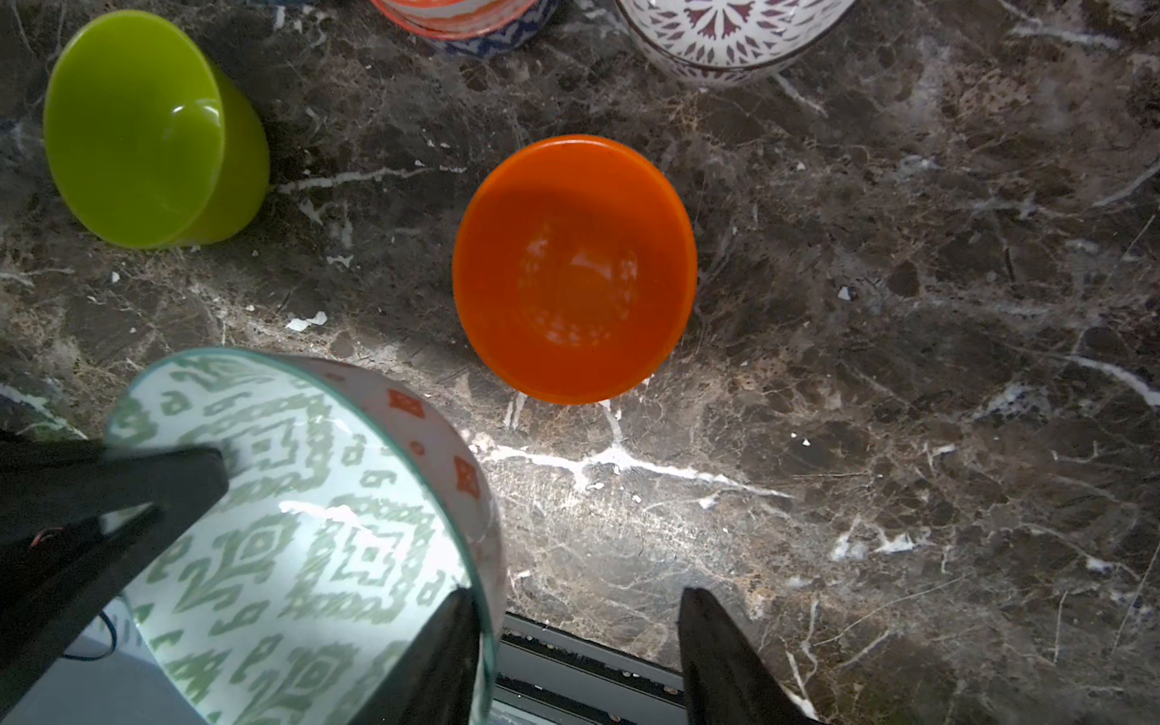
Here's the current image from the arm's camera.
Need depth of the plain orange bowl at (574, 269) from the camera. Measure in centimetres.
Its depth is about 22.3 centimetres.
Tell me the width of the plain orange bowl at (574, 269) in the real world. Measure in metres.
Somewhere near 0.111 metres.
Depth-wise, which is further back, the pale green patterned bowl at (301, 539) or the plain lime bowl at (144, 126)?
That would be the plain lime bowl.
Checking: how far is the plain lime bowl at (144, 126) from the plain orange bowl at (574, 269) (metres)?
Estimated: 0.280 metres.
